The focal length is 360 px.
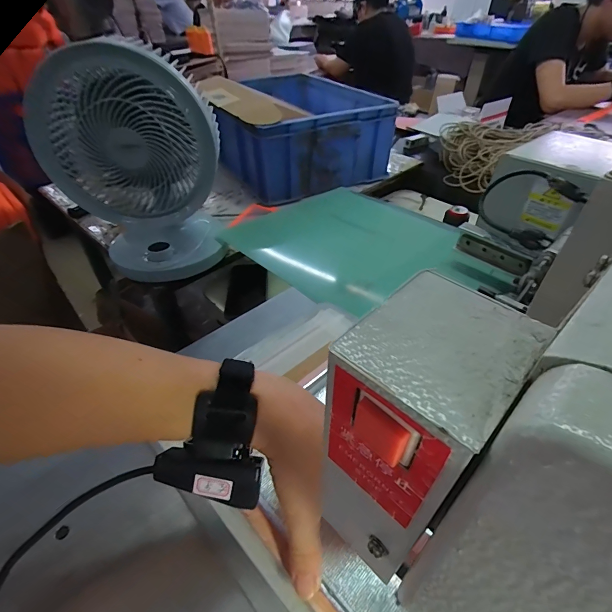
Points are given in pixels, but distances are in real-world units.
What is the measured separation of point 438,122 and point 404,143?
11.9 cm

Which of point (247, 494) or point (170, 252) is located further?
point (170, 252)

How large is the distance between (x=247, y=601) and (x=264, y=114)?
90.0 cm

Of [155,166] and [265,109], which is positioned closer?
[155,166]

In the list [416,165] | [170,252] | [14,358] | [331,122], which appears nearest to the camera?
[14,358]

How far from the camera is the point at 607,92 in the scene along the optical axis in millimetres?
1277

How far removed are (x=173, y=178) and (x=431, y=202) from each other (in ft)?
2.207

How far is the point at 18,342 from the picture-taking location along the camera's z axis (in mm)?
221

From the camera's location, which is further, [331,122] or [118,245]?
[331,122]

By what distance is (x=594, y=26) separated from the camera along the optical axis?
4.308 feet

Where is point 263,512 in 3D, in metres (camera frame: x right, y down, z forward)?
(-0.032, 0.154, 0.271)

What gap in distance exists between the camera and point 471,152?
0.913 m

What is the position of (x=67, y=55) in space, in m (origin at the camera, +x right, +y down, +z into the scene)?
(-0.296, -0.310, 0.451)

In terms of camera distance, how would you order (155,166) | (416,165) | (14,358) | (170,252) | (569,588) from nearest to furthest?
(569,588) → (14,358) → (155,166) → (170,252) → (416,165)

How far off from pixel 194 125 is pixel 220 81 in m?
0.451

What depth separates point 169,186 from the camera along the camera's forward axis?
0.533 m

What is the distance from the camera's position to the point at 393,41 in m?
1.848

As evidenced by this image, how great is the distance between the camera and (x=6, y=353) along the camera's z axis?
222 millimetres

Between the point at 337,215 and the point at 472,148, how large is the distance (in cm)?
45.6

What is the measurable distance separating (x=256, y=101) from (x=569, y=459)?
90.6 cm

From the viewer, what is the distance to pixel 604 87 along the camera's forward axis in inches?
50.24

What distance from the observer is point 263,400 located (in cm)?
22.6

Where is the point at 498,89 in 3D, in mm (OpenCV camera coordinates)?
(802, -904, 1516)
